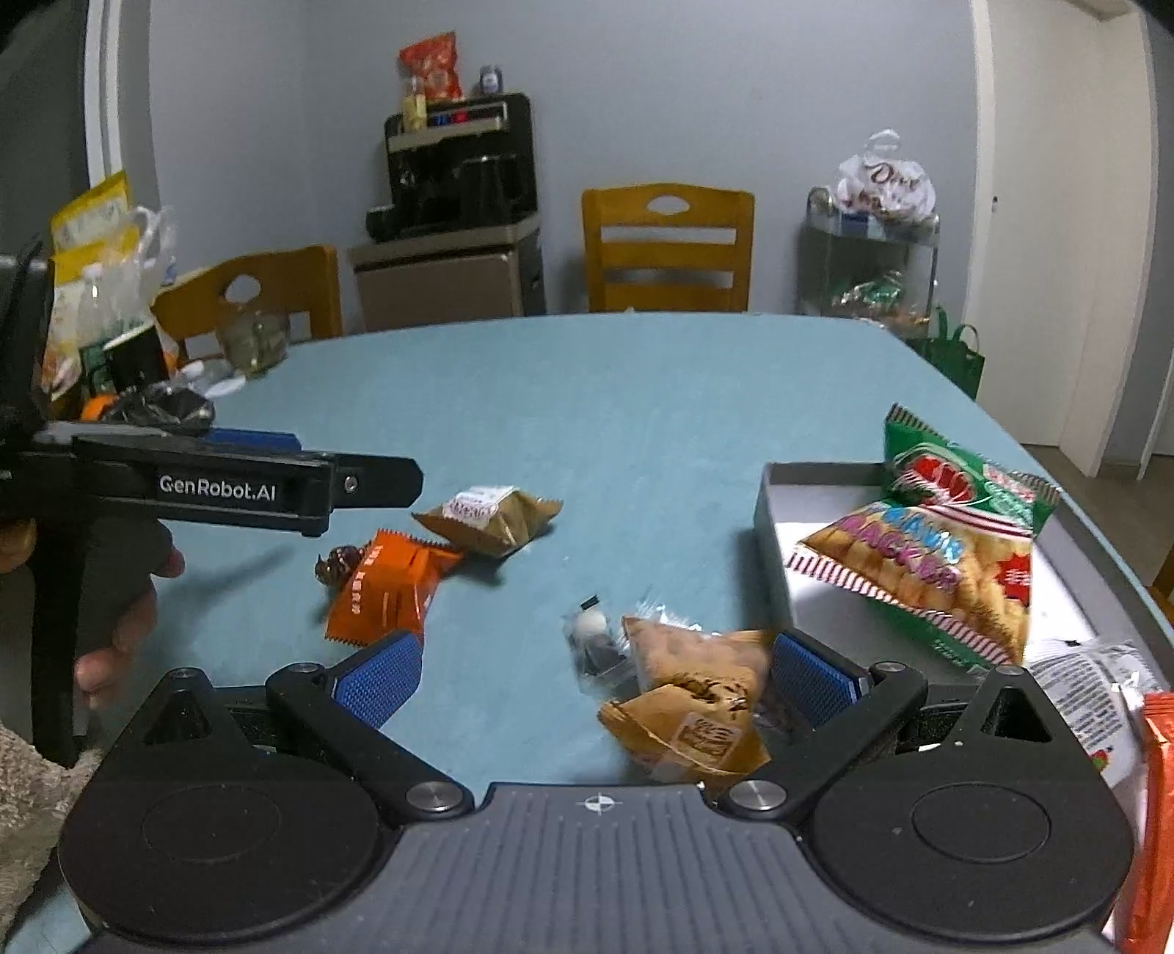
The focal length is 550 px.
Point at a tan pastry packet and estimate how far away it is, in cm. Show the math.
Position in the image: (495, 521)
Edges: (475, 551), (494, 486)
Size in the image = sqrt((494 - 475)**2 + (551 - 486)**2) = 68 px
Physical size ~ 3.5 cm
Distance = focal length * physical size / size in the image = 550 * 3.5 / 68 = 28.3 cm
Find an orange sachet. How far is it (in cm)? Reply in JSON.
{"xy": [389, 591], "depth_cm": 24.2}
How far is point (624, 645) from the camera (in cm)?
23.1
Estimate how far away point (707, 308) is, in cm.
129.2
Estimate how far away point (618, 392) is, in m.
0.457
